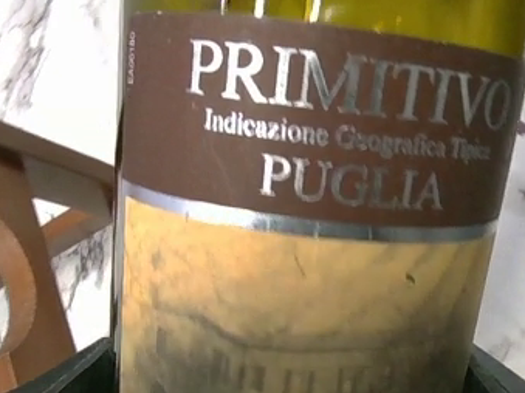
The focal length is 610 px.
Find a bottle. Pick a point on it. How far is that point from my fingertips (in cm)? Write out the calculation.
Where the fingertips would meet: at (284, 353), depth ~ 14.9 cm
Bottle: at (325, 51), depth ~ 8.6 cm
Ahead = object depth - fingertip depth = 8.6 - 14.9 = -6.3 cm
Right of the fingertips ~ 0.9 cm
Down from the fingertips ~ -5.1 cm
Straight-line distance = sqrt(ahead**2 + right**2 + down**2) = sqrt((-6.3)**2 + 0.9**2 + (-5.1)**2) = 8.2 cm
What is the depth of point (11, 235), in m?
0.250
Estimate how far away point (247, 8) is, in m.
0.088
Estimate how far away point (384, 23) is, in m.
0.088
